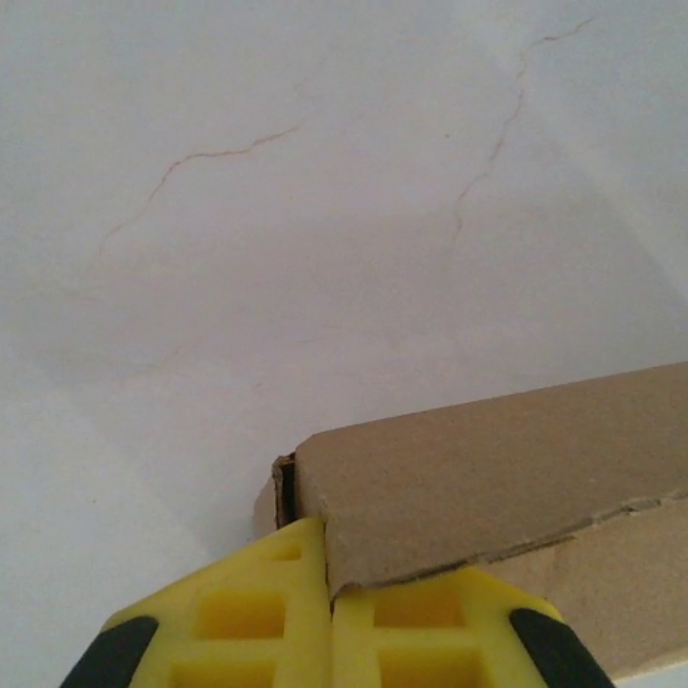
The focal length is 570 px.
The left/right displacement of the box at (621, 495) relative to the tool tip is 4.1 cm right.
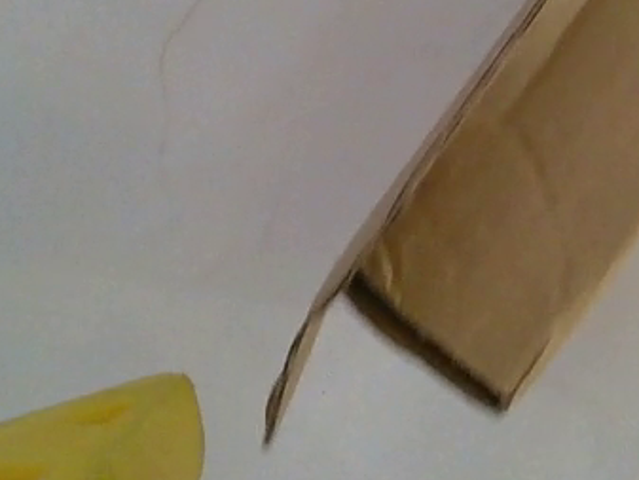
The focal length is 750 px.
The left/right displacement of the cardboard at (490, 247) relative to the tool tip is 1.3 cm right.
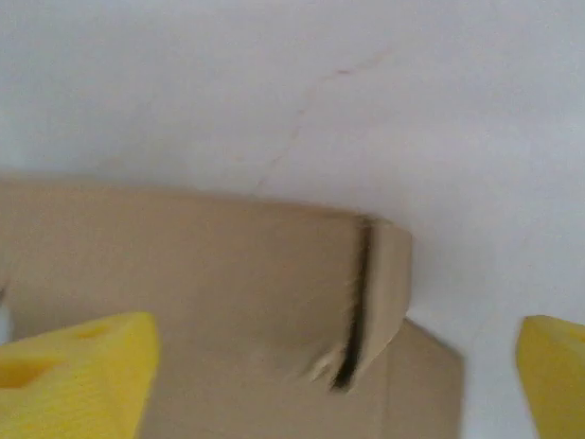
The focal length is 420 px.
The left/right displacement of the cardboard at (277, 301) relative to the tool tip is 1.8 cm left.
